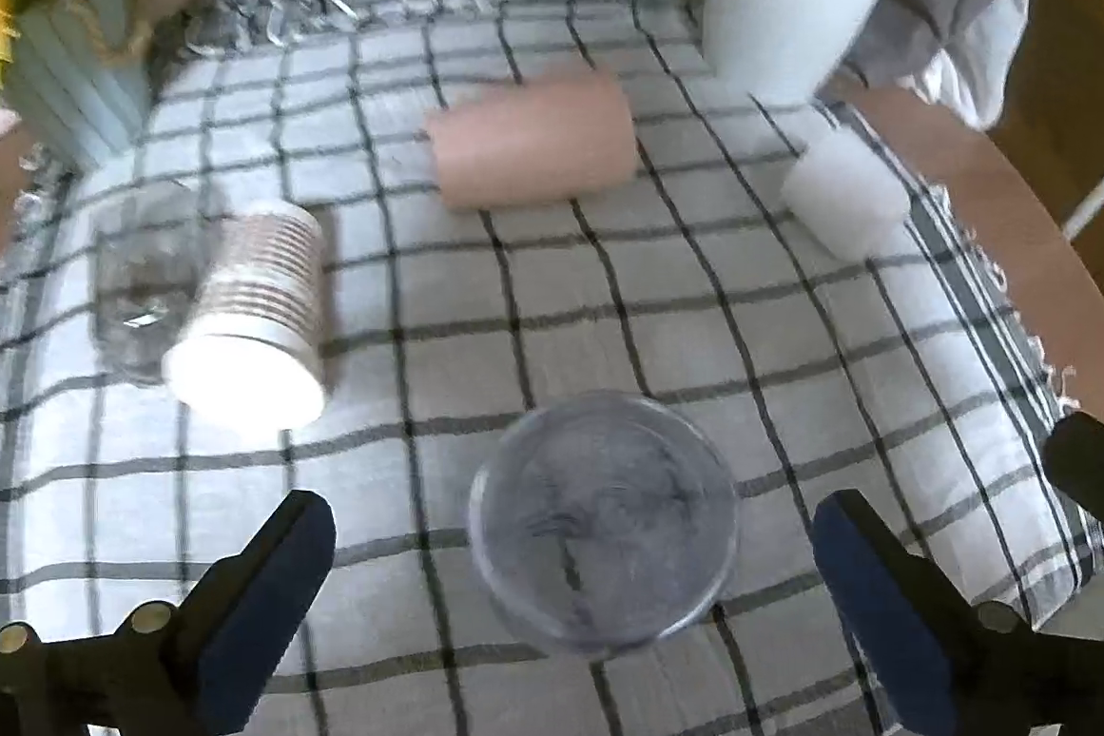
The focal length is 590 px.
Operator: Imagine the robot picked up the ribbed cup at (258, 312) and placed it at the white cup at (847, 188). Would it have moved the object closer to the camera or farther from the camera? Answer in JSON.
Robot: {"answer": "farther"}
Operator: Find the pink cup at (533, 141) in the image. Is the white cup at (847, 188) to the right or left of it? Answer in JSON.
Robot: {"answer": "right"}
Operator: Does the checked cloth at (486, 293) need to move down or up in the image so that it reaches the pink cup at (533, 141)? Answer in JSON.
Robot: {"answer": "up"}
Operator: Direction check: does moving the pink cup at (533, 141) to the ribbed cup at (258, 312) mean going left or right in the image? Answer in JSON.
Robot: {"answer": "left"}
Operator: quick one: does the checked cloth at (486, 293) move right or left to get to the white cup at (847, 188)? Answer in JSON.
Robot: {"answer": "right"}
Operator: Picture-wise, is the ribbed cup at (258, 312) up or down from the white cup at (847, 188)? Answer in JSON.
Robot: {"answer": "down"}
